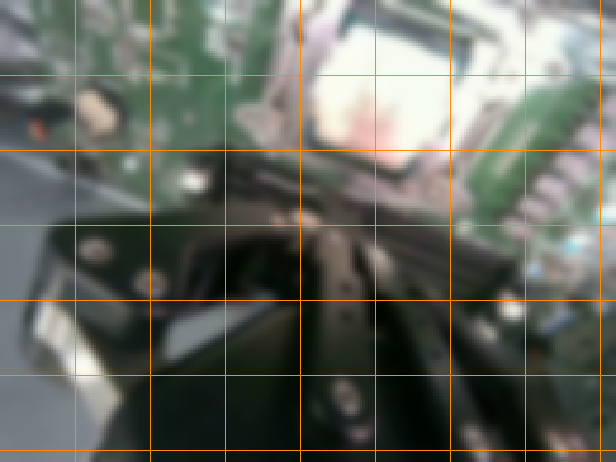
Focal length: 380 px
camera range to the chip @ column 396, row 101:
13.3 centimetres
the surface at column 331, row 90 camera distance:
13.7 centimetres
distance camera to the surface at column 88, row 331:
6.6 centimetres
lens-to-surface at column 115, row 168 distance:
19.4 centimetres
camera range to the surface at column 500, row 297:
16.7 centimetres
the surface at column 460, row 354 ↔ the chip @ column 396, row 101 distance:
8.5 centimetres
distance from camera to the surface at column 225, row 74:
15.0 centimetres
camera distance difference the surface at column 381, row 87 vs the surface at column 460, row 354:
2.9 centimetres
